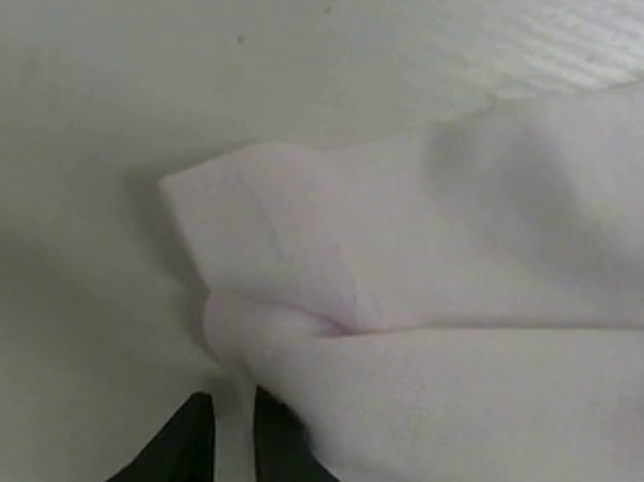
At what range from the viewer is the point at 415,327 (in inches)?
5.23

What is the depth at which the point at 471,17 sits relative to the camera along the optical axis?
0.140m

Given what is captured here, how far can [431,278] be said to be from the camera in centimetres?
13.3

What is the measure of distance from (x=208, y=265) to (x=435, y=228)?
3.8 centimetres

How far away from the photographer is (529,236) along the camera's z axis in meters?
0.131

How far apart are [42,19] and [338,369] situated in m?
0.080

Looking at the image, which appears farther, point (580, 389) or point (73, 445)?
point (73, 445)

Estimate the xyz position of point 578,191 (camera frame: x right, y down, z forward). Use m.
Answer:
(0.039, -0.007, 0.129)

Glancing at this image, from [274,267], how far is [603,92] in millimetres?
60

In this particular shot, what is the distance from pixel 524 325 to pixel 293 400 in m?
0.039

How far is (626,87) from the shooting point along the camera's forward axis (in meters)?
0.136

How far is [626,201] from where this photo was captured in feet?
0.421

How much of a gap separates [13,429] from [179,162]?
6.1cm

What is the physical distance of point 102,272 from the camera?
147 millimetres

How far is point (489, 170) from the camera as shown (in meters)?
0.132

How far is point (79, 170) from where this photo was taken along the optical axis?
14.5 centimetres

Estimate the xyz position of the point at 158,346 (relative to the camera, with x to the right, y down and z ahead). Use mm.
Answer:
(-30, 19, 148)

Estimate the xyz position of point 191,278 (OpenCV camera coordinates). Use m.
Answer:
(-0.024, 0.007, 0.146)
